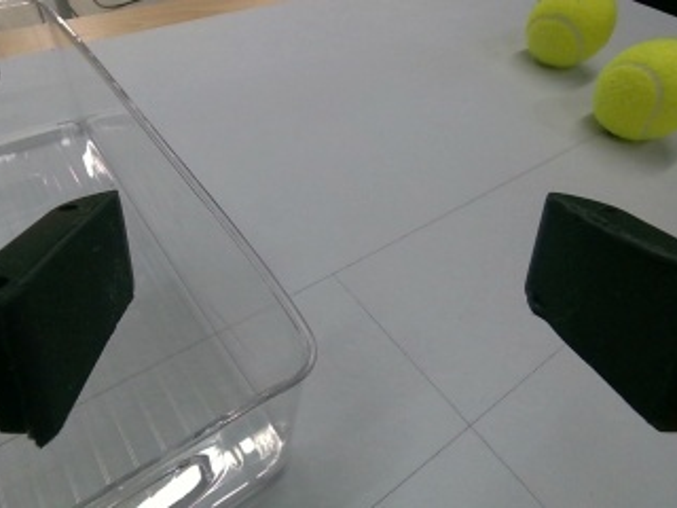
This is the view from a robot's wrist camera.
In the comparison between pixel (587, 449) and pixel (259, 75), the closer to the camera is pixel (587, 449).
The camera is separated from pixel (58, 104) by 27.7 cm.
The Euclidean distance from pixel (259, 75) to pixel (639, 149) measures 28.5 cm.
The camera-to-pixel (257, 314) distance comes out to 15.9 cm.
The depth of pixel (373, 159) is 29.4 cm.
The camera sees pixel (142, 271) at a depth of 20.8 cm.
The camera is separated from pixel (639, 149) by 34.9 cm.
